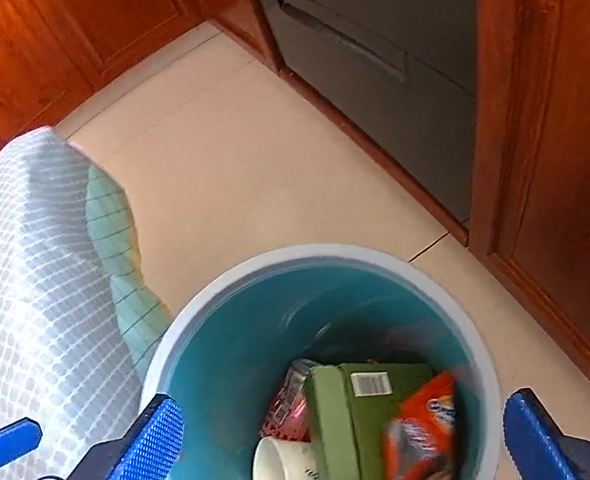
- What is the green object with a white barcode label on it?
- It is a green box.
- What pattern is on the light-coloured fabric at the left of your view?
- A small checked grid
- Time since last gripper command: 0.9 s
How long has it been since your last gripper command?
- It has been 0.9 s since the last gripper command.
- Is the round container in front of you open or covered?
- It is open at the top.
- How far is the spot at pixel x=434, y=274 from where the picture was taken? Answer in a sentence.
- The picture puts the spot at pixel x=434, y=274 at a depth of 72.7 cm.
- Depth-wise, how much farther is the spot at pixel x=443, y=234 than the spot located at x=12, y=284? Answer in a sentence.
- Measured from the camera, the spot at pixel x=443, y=234 sits behind the spot located at x=12, y=284 by 45.5 cm.
